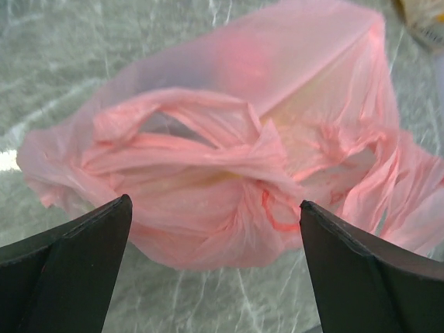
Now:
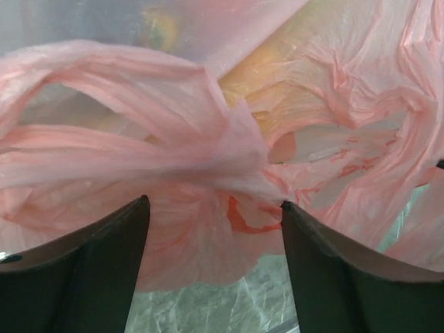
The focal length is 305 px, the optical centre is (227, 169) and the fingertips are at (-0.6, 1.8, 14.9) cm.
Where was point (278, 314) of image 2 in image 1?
out of view
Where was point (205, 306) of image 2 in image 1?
[215, 320]
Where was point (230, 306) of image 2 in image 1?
[235, 323]
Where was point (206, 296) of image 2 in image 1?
[217, 311]
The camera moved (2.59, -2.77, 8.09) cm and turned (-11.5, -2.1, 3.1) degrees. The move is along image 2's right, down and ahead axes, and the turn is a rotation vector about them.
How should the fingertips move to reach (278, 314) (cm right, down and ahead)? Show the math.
Same point in image 1: out of view, so can't triangulate
Estimated depth ≈ 30.3 cm
Right of the camera ≈ 5.1 cm
Down from the camera ≈ 14.6 cm
From the fingertips = (right, down, depth) − fingertips = (5.1, 14.6, 30.3) − (-0.6, 1.8, 14.9) = (5.7, 12.8, 15.4) cm
Would the fingertips close on that exact spot? no
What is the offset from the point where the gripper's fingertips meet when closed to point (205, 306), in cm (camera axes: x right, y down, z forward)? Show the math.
Same point in image 1: (215, 320)
Lens distortion: small
With the camera's turn undone = (215, 320) rotated by (11.5, 2.1, -3.1) degrees = (233, 250)
Shift in y = 250 − 306 = -56 px
Pixels from centre = 250 − 169 = 81 px
Depth = (focal length × move down − pixels from centre × move ahead) ÷ shift = (305 × (-2.77) − 81 × 8.09) ÷ (-56) = (-844.85 − 655.29) ÷ (-56) = -1500.14 ÷ (-56) = 26.8 cm
Right of the camera ≈ -1.9 cm
Down from the camera ≈ 12.2 cm
From the fingertips = (right, down, depth) − fingertips = (-1.9, 12.2, 26.8) − (-0.6, 1.8, 14.9) = (-1.3, 10.4, 11.9) cm
Would the fingertips close on that exact spot? no
